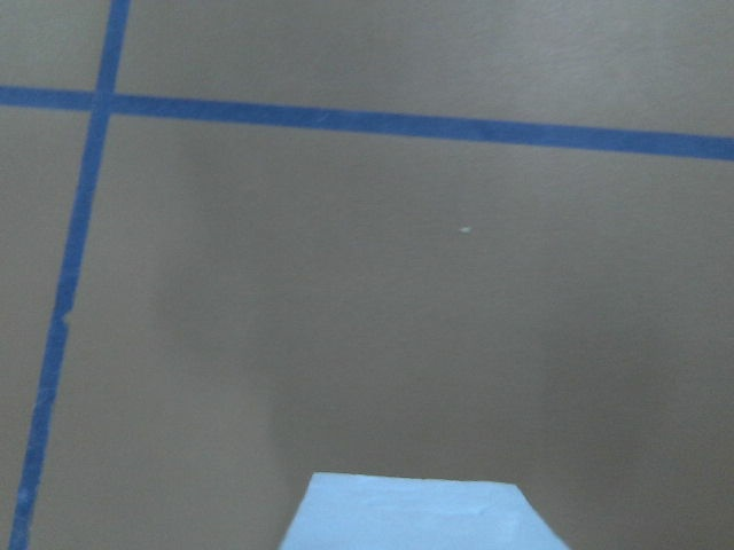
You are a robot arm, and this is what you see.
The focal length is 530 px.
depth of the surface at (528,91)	0.247 meters.
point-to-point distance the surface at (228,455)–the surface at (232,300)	0.074 meters.
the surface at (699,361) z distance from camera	0.239 meters.
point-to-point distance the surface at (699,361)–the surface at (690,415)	0.025 meters.
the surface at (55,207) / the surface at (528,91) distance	0.238 meters.
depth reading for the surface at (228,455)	0.251 meters.
